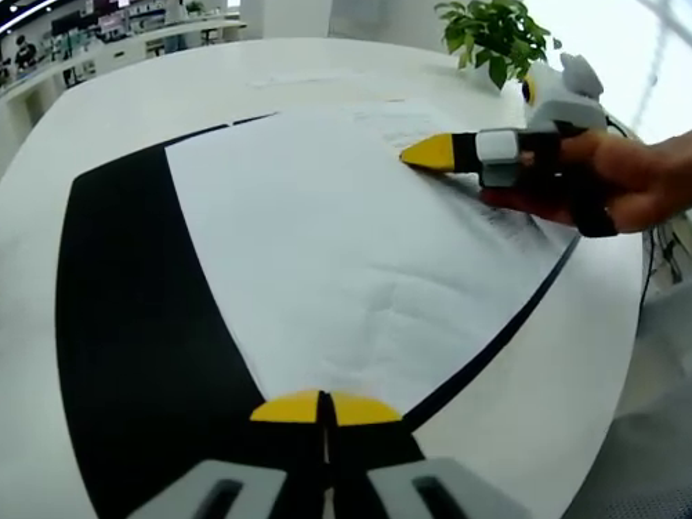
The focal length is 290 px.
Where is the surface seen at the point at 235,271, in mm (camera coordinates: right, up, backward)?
(-62, -7, -157)

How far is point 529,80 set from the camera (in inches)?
6.72

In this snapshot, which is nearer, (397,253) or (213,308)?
(213,308)

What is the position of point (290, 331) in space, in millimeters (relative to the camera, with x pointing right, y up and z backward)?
(-27, -36, -138)

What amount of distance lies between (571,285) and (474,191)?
125 millimetres

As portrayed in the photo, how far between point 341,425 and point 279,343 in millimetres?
59

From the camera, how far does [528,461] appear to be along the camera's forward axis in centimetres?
10.7

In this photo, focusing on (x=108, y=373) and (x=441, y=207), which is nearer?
(x=108, y=373)

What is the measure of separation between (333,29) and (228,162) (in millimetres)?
3731

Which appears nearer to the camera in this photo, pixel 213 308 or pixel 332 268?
pixel 213 308

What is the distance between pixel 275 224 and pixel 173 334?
94mm

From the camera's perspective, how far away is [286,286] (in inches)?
6.09

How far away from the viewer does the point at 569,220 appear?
0.174m

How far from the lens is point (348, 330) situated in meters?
0.142

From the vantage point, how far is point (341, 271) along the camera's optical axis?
0.166 m

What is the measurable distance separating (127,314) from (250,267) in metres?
0.079

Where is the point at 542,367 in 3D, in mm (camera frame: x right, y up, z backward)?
(128, -69, -147)

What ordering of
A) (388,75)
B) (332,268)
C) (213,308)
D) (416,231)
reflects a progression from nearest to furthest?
1. (213,308)
2. (332,268)
3. (416,231)
4. (388,75)

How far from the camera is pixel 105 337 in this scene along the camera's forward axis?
114mm

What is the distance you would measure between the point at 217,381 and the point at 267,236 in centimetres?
9.3

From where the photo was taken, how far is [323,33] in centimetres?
237.5

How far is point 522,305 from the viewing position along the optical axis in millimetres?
165

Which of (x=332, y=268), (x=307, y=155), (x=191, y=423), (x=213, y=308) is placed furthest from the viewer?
(x=307, y=155)
